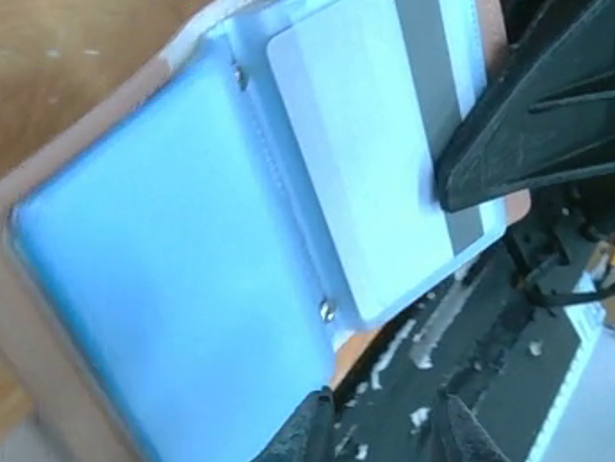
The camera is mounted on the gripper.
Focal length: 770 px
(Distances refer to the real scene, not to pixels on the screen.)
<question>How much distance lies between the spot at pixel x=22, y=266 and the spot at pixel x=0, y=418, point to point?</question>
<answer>12.2 cm.</answer>
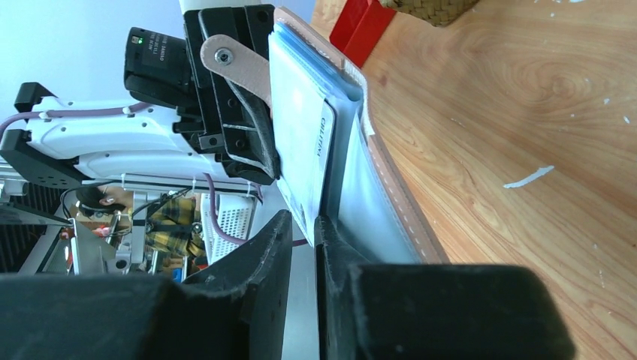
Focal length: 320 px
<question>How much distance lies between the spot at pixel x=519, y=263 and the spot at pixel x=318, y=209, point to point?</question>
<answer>14.7 cm.</answer>
